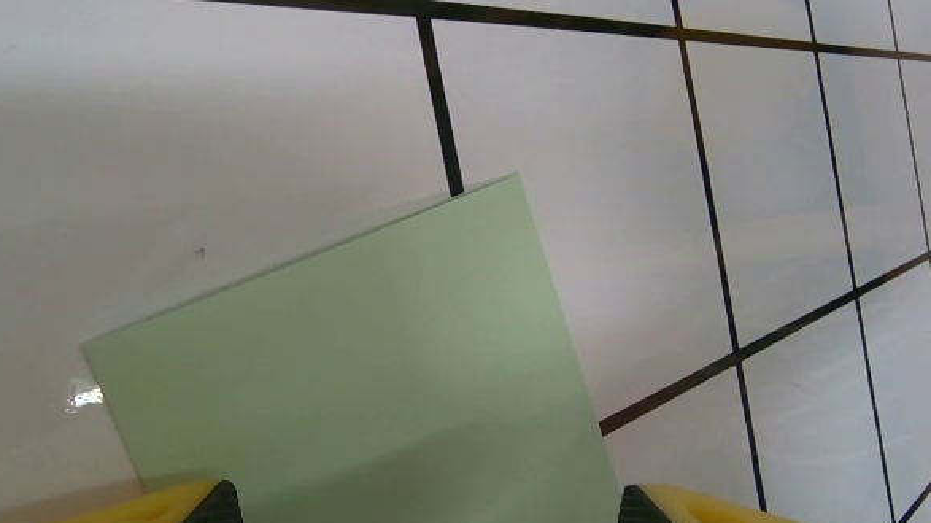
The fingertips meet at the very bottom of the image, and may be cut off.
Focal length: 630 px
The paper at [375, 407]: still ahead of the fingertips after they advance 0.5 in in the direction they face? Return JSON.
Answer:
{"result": true}
